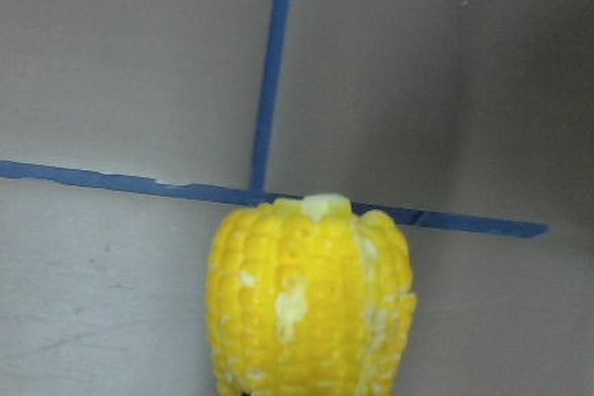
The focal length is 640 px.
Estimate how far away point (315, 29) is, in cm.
39.1
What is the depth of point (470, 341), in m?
0.417
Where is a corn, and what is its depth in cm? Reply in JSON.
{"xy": [309, 298], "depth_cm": 13.6}
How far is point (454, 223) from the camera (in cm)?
40.8
